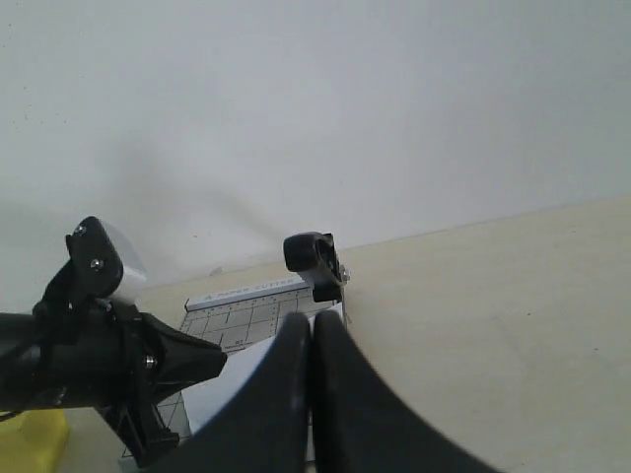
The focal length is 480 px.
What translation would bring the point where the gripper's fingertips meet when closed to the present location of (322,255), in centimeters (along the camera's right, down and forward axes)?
(0.6, -0.8, 16.3)

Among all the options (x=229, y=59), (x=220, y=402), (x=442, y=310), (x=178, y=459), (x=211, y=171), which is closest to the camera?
(x=178, y=459)

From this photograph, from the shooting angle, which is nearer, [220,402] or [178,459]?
[178,459]

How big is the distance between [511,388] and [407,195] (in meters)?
0.32

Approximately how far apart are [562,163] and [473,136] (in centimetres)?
12.2

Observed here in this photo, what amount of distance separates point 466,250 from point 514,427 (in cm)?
28.4

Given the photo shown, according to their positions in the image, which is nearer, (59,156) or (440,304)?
(440,304)

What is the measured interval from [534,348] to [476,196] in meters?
0.27

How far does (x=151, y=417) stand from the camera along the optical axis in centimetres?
27.2

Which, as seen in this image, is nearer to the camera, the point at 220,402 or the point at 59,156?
the point at 220,402

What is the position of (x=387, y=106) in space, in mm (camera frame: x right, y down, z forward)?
(95, -139, 623)

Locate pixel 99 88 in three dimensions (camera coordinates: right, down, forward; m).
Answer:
(-0.281, -0.166, 0.640)

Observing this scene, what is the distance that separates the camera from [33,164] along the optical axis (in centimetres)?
68.7

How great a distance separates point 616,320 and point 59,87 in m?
0.69

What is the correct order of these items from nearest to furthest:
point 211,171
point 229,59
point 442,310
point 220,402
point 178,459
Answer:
1. point 178,459
2. point 220,402
3. point 442,310
4. point 229,59
5. point 211,171

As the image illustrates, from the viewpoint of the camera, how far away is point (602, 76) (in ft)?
1.94

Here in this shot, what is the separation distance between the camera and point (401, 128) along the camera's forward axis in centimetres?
63.3

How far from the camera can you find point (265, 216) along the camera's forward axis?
2.280ft

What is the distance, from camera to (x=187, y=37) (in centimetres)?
60.7

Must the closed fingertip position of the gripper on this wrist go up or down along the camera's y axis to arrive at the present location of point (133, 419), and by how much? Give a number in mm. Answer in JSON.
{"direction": "down", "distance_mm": 83}

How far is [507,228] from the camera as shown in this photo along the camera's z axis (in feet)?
2.14

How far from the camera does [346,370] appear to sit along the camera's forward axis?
3.46 inches

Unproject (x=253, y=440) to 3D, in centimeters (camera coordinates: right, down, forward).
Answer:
(-0.8, 3.0, 6.6)

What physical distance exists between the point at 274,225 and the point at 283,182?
0.219 ft

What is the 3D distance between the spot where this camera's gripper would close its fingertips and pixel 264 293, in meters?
0.45

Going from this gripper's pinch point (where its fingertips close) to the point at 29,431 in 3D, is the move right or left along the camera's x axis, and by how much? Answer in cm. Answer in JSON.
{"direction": "left", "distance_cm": 24.4}

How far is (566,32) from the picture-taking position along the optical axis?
576 millimetres
